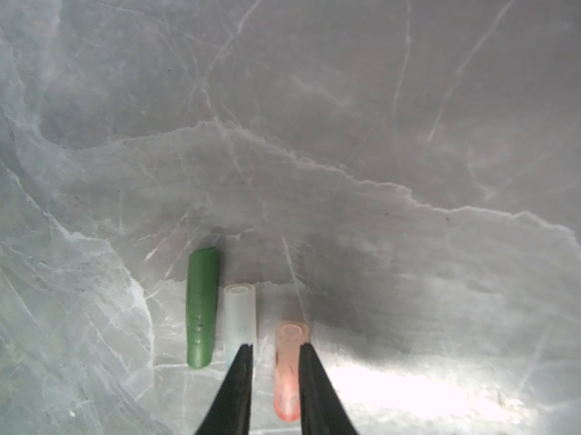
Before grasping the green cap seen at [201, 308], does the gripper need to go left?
yes
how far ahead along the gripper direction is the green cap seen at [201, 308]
About 0.029m.
